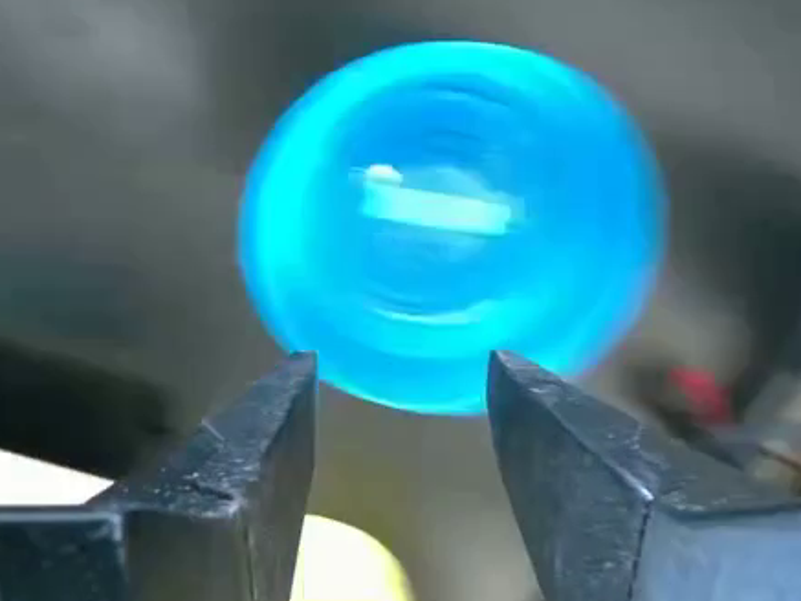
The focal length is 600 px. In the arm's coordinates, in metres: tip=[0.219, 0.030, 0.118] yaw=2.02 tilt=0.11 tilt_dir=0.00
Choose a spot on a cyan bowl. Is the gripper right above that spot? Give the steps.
Cyan bowl: at (453, 228)
Where the gripper would land: (408, 193)
Error right in the image ≈ 0.017 m
Error up in the image ≈ -0.013 m
Image right, in the arm's axes = (cos(yaw), sin(yaw)) = (cos(2.02), sin(2.02)) = (-0.434, 0.901)
Image up, in the arm's axes = (-sin(yaw), cos(yaw)) = (-0.901, -0.434)
Move = error right × image right + error up × image up = 0.017 × (-0.434, 0.901) + (-0.013) × (-0.901, -0.434) = (0.004, 0.021) m
Target = tip + move = (0.219, 0.030) + (0.004, 0.021) = (0.223, 0.051) m
Distance to move = √(0.004² + 0.021²) = 0.021 m
Lined up (within 0.02 m)? 0.021 ≥ 0.02, so no
